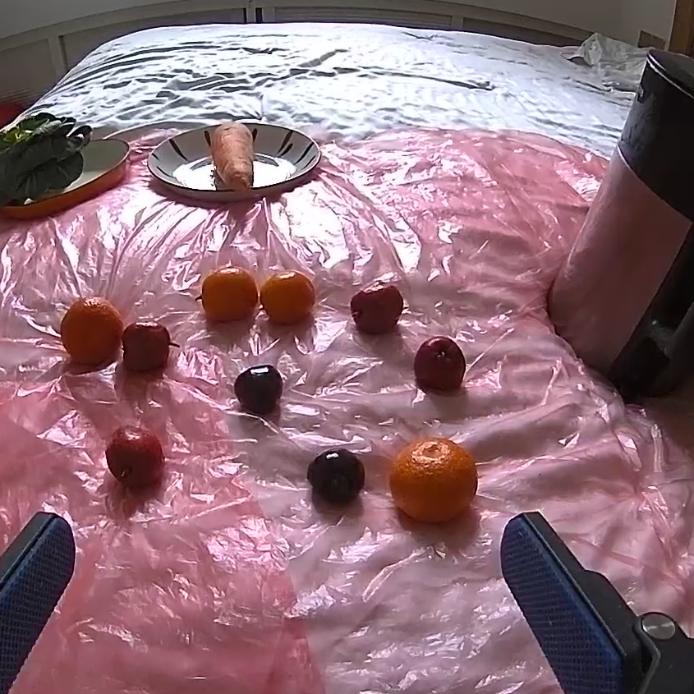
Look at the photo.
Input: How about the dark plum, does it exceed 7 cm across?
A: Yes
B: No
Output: B
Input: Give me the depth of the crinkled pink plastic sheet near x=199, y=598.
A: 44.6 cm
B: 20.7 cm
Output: B
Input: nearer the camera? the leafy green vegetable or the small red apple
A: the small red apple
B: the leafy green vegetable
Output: A
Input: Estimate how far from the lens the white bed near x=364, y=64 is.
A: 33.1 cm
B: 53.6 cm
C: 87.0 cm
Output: C
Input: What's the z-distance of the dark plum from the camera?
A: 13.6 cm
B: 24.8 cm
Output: B
